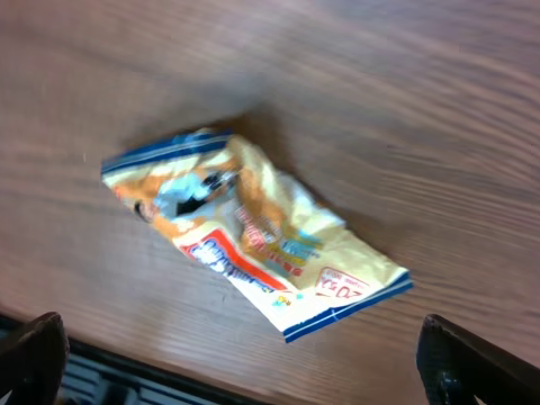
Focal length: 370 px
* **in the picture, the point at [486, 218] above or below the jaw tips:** above
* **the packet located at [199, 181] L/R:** left
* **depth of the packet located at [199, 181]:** 243 mm
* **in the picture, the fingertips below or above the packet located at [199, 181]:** below
